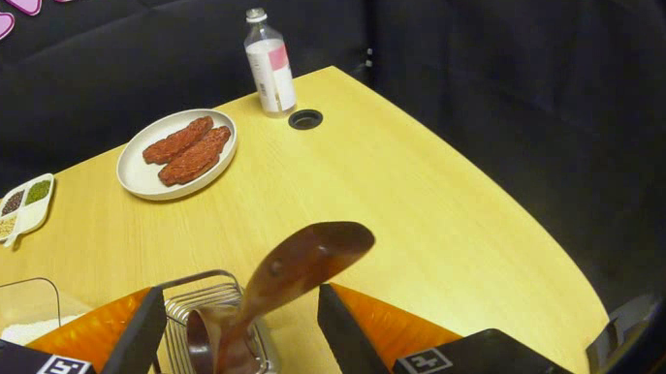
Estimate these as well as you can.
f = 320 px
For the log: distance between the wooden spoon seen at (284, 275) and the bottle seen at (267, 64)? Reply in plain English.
That's roughly 39.9 centimetres.
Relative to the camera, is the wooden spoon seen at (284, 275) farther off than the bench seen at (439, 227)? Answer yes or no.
No.
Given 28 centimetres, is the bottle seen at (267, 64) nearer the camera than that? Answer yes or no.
No.
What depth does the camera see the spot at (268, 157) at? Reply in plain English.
42.2 centimetres or so.
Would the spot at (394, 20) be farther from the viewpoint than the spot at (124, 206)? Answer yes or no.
Yes.
